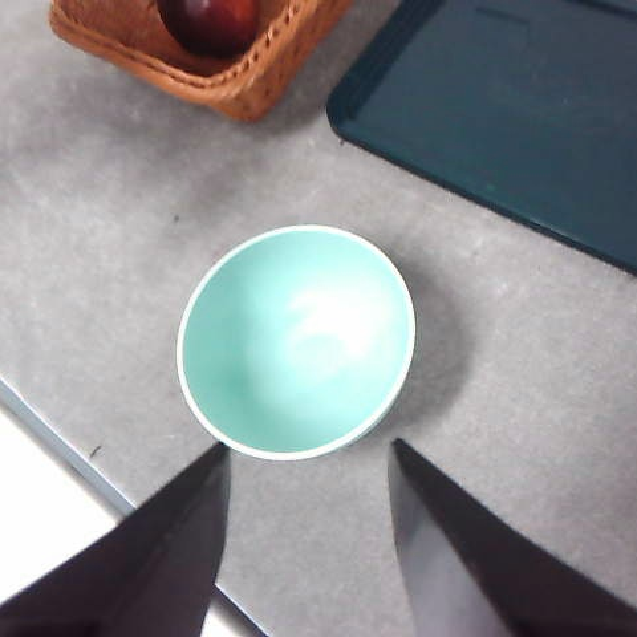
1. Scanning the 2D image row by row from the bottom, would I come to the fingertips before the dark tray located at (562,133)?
yes
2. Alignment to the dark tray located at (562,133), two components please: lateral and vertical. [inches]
5.8 inches right / 1.8 inches up
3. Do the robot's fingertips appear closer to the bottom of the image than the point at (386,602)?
no
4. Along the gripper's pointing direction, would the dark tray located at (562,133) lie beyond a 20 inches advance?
no
